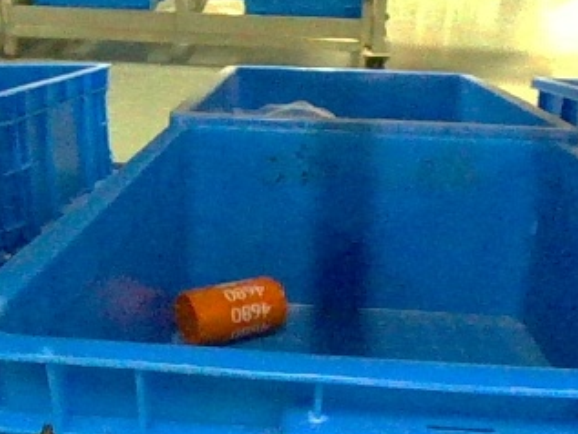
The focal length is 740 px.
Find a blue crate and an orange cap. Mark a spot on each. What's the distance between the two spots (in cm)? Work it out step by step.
Blue crate: at (518, 334), depth ≈ 61.9 cm
Orange cap: at (234, 310), depth ≈ 56.8 cm
Gap across the image ≈ 23.9 cm
Depth gap = 61.9 − 56.8 = 5.1 cm
Straight-line distance = √(gap across the image² + depth gap²) = √(23.9² + 5.1²) = 24.4 cm
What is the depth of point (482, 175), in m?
0.60
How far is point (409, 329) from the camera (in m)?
0.62
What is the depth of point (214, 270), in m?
0.64
